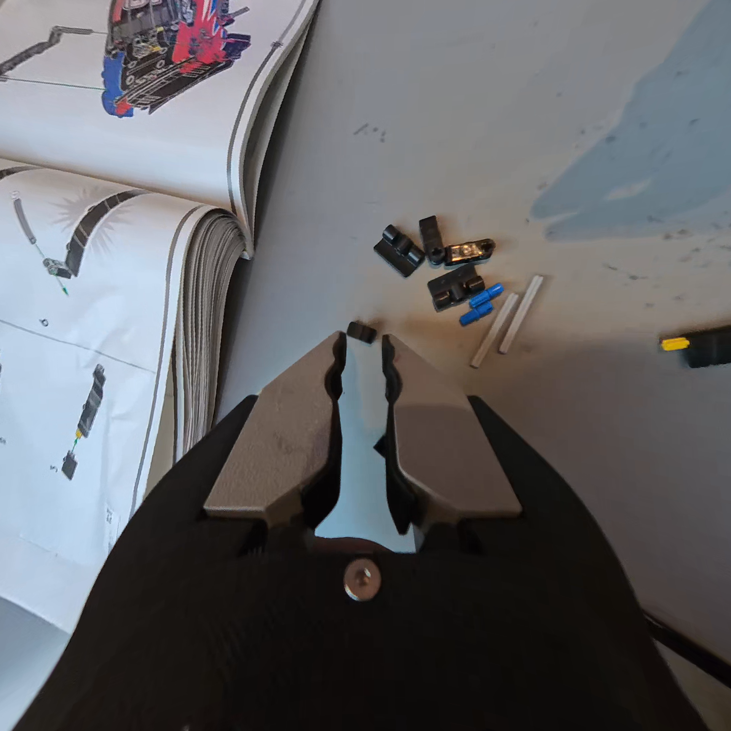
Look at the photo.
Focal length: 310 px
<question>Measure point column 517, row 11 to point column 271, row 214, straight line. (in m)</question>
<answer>0.154 meters</answer>
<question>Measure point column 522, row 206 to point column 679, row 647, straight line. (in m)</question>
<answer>0.213 meters</answer>
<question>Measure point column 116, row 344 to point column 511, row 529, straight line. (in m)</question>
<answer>0.171 meters</answer>
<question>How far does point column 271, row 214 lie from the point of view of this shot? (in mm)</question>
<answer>172 millimeters</answer>
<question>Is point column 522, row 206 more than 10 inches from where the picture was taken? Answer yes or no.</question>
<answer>no</answer>
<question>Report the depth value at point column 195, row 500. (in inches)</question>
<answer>2.6 inches</answer>
